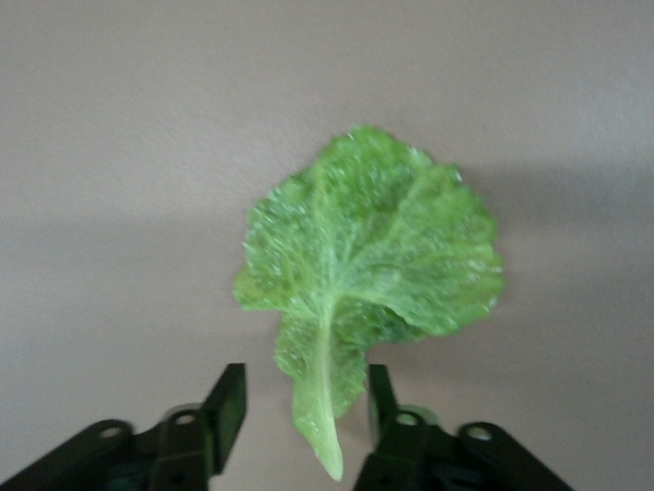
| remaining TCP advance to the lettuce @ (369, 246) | 3.4 centimeters |
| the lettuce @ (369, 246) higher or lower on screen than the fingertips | higher |
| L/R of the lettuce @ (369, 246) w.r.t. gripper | right |
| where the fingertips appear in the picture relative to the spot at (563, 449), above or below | above |
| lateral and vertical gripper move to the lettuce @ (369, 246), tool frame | right 2.9 centimeters and up 6.1 centimeters |
